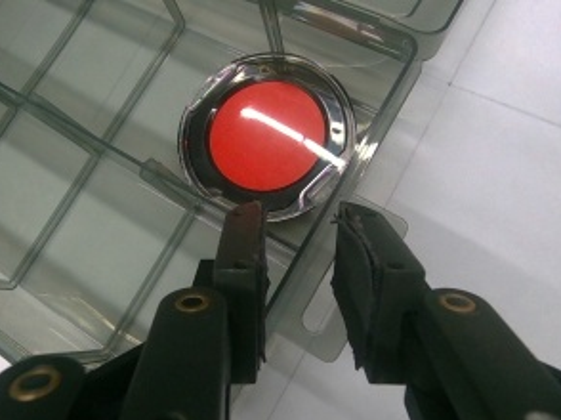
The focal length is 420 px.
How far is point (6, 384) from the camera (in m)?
0.06
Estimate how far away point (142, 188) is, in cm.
15.8
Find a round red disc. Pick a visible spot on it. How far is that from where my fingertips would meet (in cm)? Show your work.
Where the fingertips would meet: at (301, 253), depth ~ 11.2 cm
Round red disc: at (268, 121), depth ~ 13.9 cm
Forward = object depth - fingertip depth = 13.9 - 11.2 = 2.7 cm
Right of the fingertips ~ -0.9 cm
Down from the fingertips ~ -4.3 cm
Distance = sqrt(forward**2 + right**2 + down**2) = sqrt(2.7**2 + (-0.9)**2 + (-4.3)**2) = 5.2 cm
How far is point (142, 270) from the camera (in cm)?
15.1
